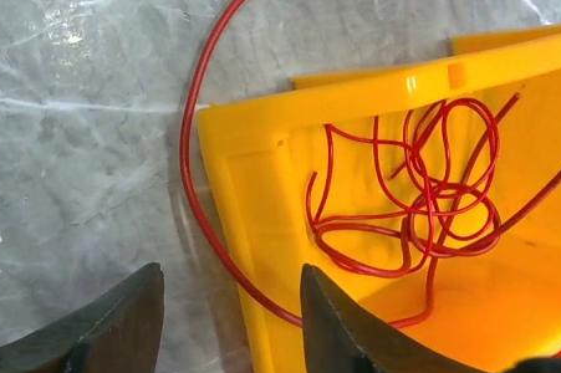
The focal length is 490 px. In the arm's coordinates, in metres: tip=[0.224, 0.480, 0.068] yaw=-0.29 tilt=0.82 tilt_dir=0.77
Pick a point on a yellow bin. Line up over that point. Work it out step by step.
Yellow bin: at (557, 275)
Where the gripper would land: (181, 244)
Gap right in the picture ≈ 0.168 m
Gap up in the picture ≈ -0.023 m
Picture right, in the arm's axes = (cos(yaw), sin(yaw)) = (cos(-0.29), sin(-0.29)) = (0.958, -0.286)
Picture up, in the arm's axes = (-sin(yaw), cos(yaw)) = (0.286, 0.958)
Move = gap right · picture right + gap up · picture up = 0.168 · (0.958, -0.286) + (-0.023) · (0.286, 0.958) = (0.154, -0.070) m
Target = tip + move = (0.224, 0.480) + (0.154, -0.070) = (0.378, 0.410) m
Length of the move = √(0.154² + (-0.070)²) = 0.169 m
Lined up already (within 0.02 m)? 0.169 ≥ 0.02, so no
